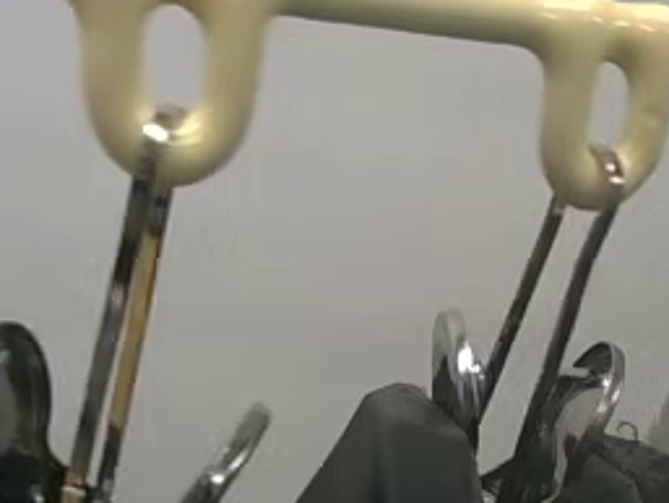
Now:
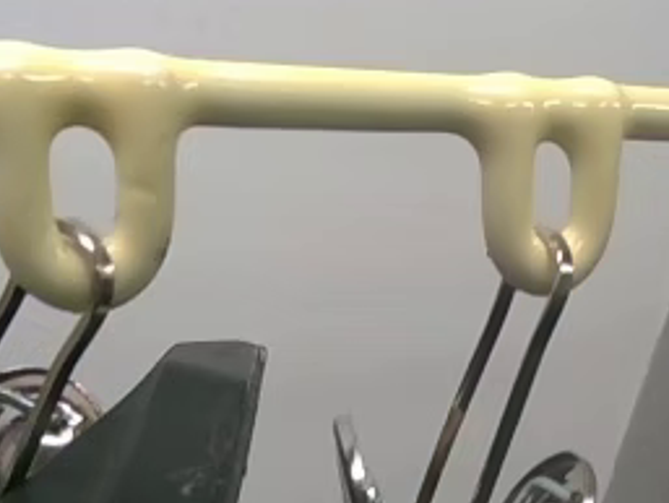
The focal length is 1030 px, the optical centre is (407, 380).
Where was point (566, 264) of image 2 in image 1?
moved
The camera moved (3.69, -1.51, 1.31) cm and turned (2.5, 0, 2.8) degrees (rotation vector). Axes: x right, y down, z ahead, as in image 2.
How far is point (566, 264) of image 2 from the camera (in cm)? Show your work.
Same point in image 1: it moved, so can't triangulate
Depth by eye ≈ 11.7 cm
